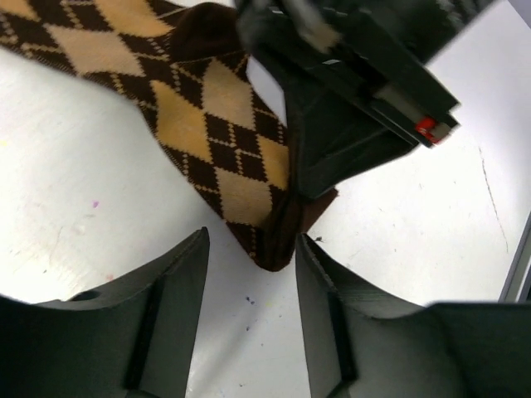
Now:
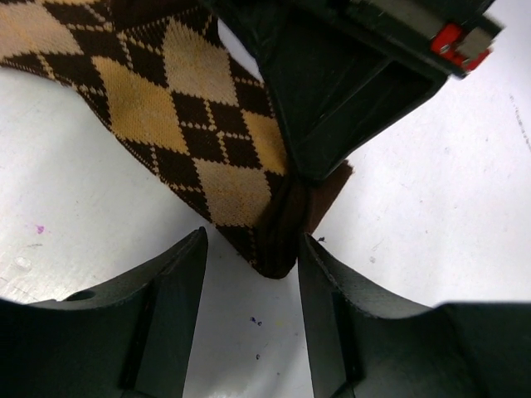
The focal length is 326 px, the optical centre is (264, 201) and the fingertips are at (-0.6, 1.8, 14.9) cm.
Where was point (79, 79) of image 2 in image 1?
[140, 95]
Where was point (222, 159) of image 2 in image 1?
[237, 171]
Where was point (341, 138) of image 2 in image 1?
[336, 171]
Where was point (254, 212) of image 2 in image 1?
[258, 214]
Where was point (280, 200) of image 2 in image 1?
[280, 209]
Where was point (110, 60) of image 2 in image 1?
[165, 83]
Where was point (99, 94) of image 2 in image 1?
[153, 108]
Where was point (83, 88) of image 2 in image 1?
[142, 103]
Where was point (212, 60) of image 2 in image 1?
[239, 92]
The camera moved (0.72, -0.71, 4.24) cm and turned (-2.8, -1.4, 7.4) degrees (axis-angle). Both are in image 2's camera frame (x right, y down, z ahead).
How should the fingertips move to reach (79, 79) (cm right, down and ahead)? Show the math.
Same point in image 1: (140, 95)
Lens distortion: small
With the camera's turn undone = (140, 95) rotated by (2.8, 1.4, -7.4) degrees = (133, 95)
Disparity in x = 133 - 79 = 54 px
Pixels from centre = 133 - 264 = -131 px
Depth = (focal length * move right - pixels from centre * move ahead) / disparity = (326 * 0.72 - (-131) * 4.24) / 54 = (234.72 - (-555.44)) / 54 = 790.16 / 54 = 14.6 cm
Right of the camera = (x - centre x) * depth / focal length = (79 - 264) * 14.6 / 326 = -8.3 cm
Down from the camera = (y - centre y) * depth / focal length = (79 - 201) * 14.6 / 326 = -5.5 cm
Offset = (right, down, depth) - fingertips = (-8.3, -5.5, 14.6) - (-0.6, 1.8, 14.9) = (-7.7, -7.3, -0.3) cm
Between the fingers? no
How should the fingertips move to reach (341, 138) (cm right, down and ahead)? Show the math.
Same point in image 1: (336, 171)
Lens distortion: small
With the camera's turn undone = (336, 171) rotated by (2.8, 1.4, -7.4) degrees = (339, 145)
Disparity in y = 145 - 138 = 7 px, too small to triangulate
Estimated depth ~ 14.4 cm
Right of the camera = (x - centre x) * depth / focal length = (341 - 264) * 14.4 / 326 = 3.4 cm
Down from the camera = (y - centre y) * depth / focal length = (138 - 201) * 14.4 / 326 = -2.8 cm
Offset = (right, down, depth) - fingertips = (3.4, -2.8, 14.4) - (-0.6, 1.8, 14.9) = (4.0, -4.6, -0.5) cm
Between the fingers? no
